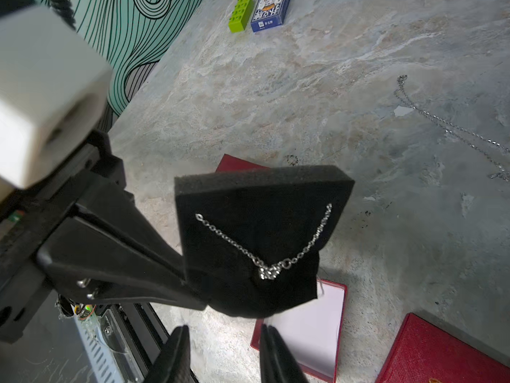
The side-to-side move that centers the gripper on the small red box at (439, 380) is 17.1 centimetres right.
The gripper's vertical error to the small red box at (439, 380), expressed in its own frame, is 11.3 centimetres down.
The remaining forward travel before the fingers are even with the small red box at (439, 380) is 5.0 centimetres.
